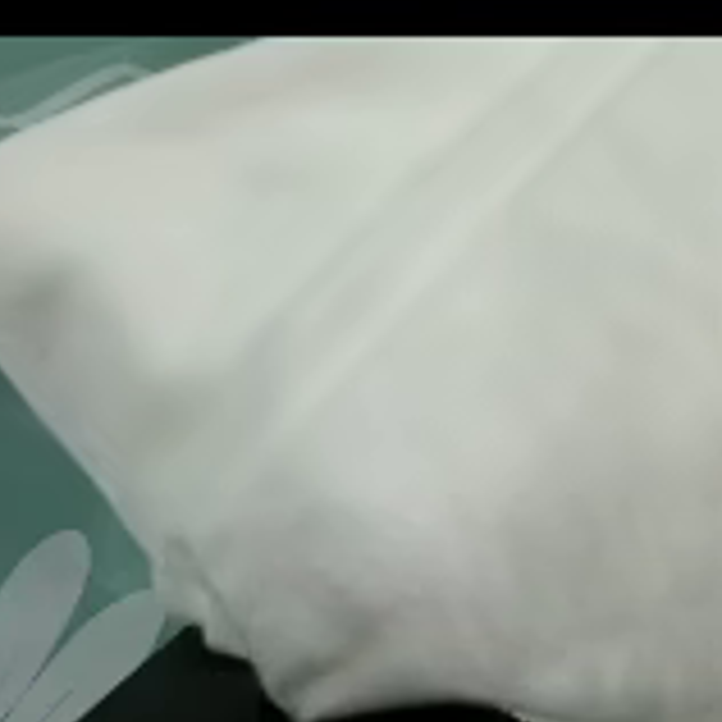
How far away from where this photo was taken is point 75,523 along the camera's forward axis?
0.594 ft

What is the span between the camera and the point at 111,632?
0.189 m

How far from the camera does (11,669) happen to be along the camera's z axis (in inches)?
7.12

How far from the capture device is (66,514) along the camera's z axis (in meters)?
0.180

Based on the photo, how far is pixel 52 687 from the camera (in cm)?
18.5
